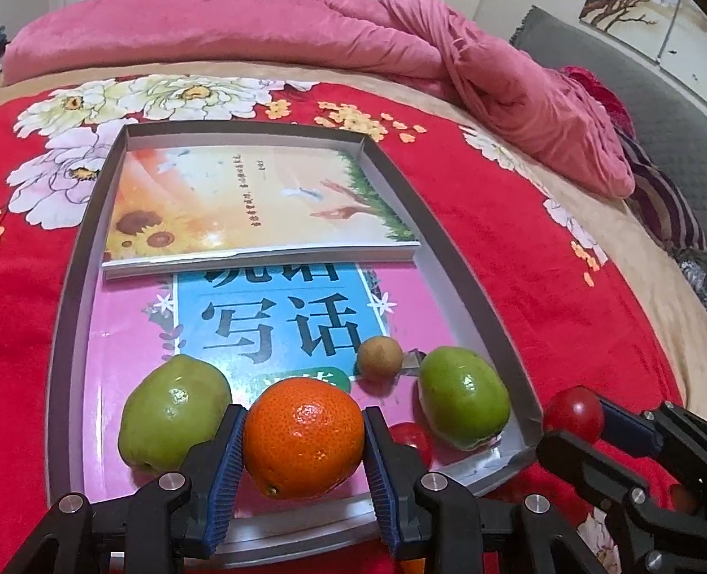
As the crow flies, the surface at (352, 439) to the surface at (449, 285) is 157 millimetres.
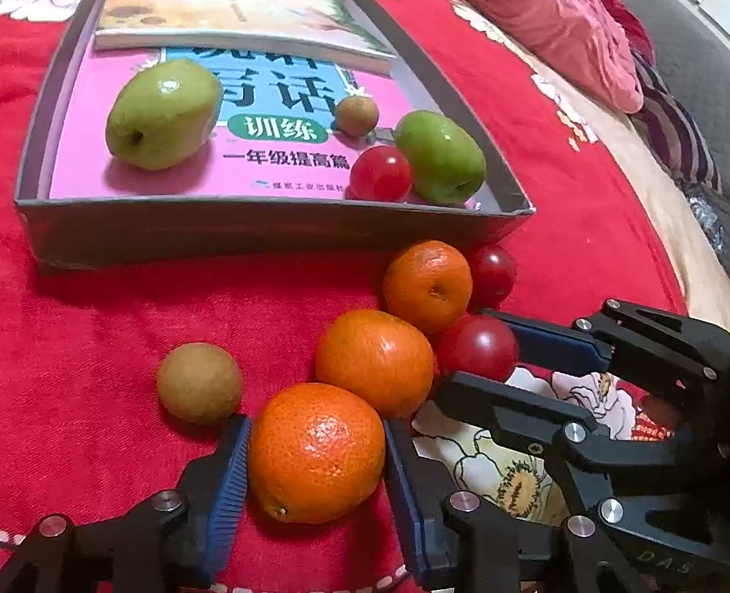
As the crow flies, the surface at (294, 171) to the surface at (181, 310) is 82 millimetres.
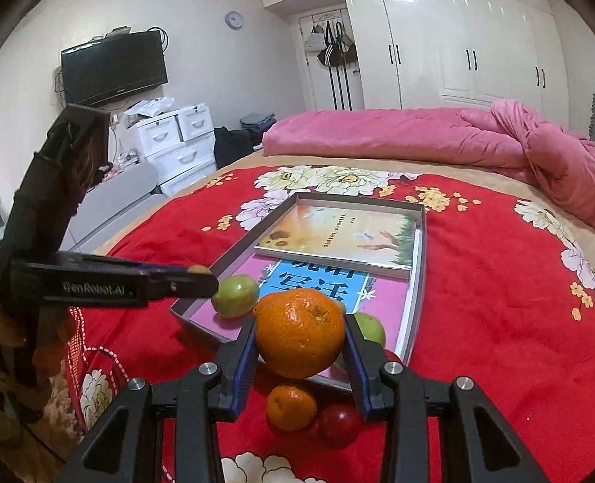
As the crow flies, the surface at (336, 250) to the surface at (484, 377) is 220 millimetres.
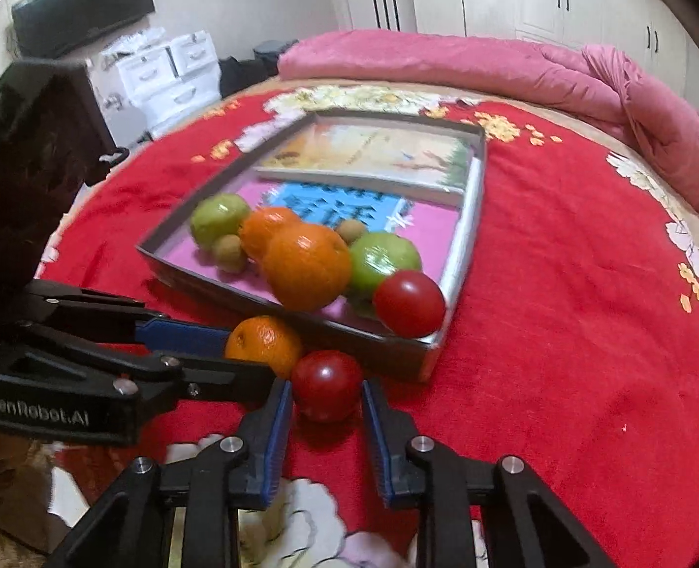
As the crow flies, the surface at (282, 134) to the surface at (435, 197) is 204 millimetres.
